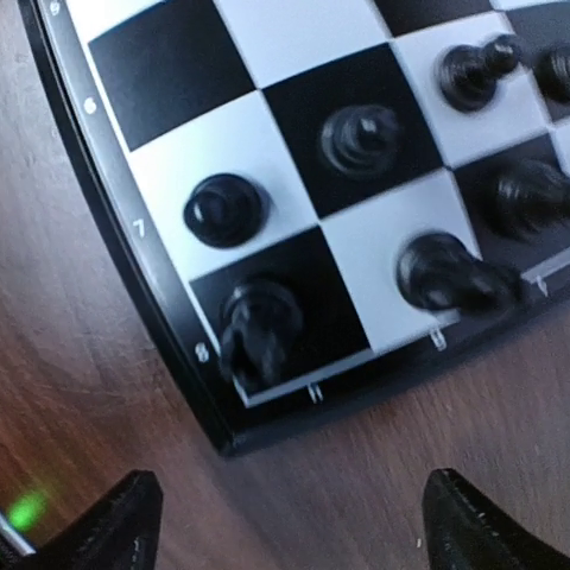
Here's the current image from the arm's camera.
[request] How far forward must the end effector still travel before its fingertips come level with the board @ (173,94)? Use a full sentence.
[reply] Counting only the direction the gripper points, the board @ (173,94) is ahead of the jaw tips by 2.7 cm.
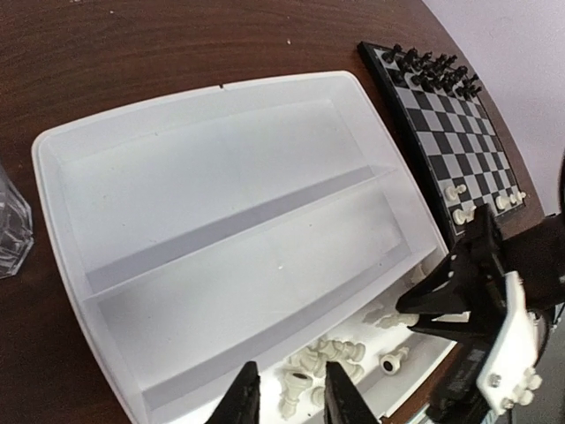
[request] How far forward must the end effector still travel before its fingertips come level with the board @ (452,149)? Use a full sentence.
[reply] Counting only the direction the gripper points, the board @ (452,149) is ahead of the jaw tips by 28.6 cm.
